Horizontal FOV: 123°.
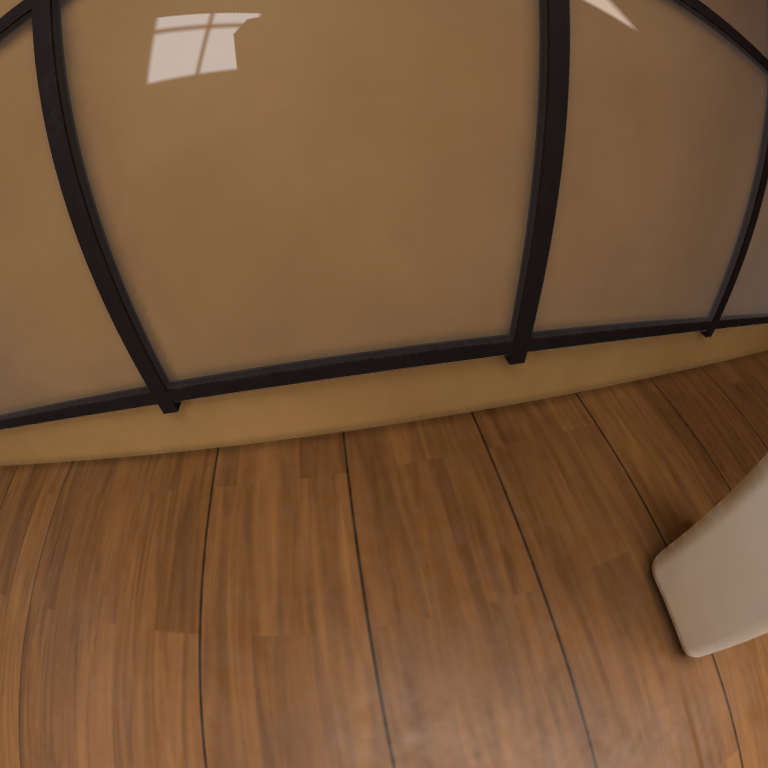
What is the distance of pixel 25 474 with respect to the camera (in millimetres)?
950

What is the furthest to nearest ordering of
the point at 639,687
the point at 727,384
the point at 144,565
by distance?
the point at 727,384, the point at 144,565, the point at 639,687

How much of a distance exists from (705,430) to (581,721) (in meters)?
1.13

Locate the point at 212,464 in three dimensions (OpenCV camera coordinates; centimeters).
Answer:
(-54.3, 25.5, 102.8)

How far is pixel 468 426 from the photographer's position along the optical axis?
110.4 cm

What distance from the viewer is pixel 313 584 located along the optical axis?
0.76m

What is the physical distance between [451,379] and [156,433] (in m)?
0.95

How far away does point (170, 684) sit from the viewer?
53.1 centimetres

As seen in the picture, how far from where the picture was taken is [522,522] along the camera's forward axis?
85.0 centimetres

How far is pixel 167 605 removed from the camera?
2.252 feet

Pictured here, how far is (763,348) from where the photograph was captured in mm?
1310

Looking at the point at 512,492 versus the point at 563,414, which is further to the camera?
the point at 563,414

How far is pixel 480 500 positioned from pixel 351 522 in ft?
1.15

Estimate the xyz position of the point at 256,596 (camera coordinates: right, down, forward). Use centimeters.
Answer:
(-31.1, 51.8, 73.0)

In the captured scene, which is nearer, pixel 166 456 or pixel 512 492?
pixel 512 492

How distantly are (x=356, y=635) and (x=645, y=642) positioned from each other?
0.71m

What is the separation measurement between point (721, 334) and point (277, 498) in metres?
1.96

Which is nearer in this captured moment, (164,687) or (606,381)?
(164,687)

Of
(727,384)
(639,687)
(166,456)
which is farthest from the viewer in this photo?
(727,384)

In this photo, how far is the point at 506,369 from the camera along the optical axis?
3.425 feet

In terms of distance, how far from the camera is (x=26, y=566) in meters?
0.67

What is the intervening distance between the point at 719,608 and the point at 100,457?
1.88 meters

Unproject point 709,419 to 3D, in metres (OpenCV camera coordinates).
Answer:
(1.319, 0.144, 1.025)
